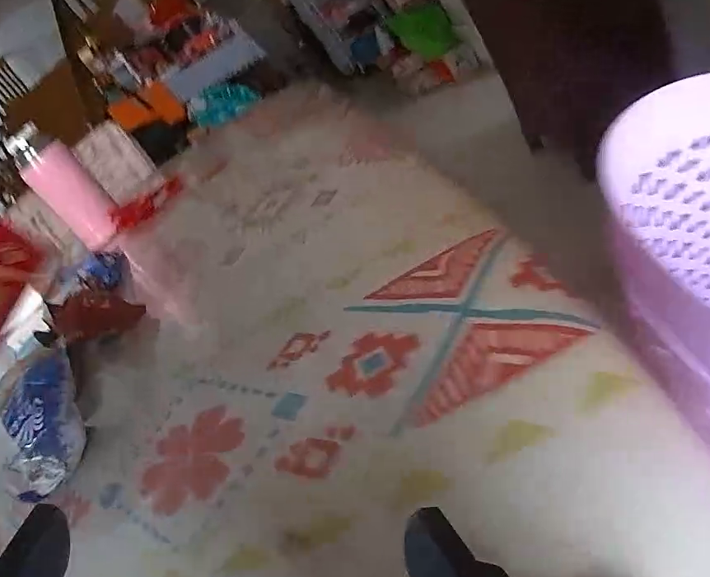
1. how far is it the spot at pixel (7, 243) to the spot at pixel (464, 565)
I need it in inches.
6.1 inches
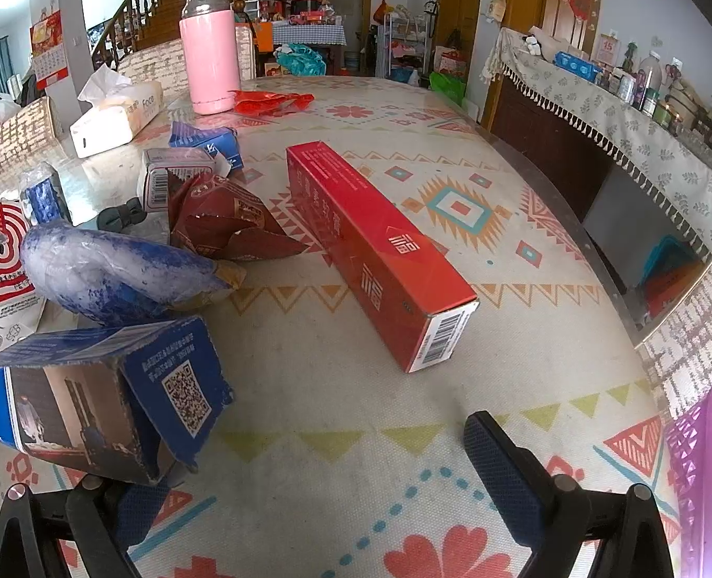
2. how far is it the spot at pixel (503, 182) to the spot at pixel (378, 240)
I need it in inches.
7.8 inches
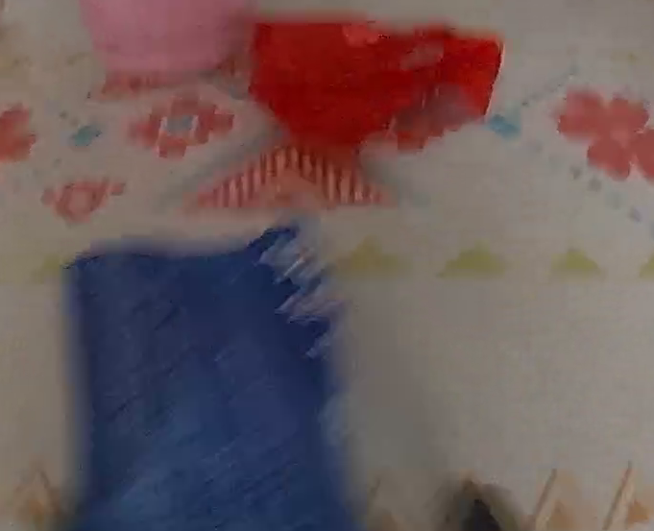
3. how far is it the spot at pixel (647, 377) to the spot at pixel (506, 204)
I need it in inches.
2.7 inches
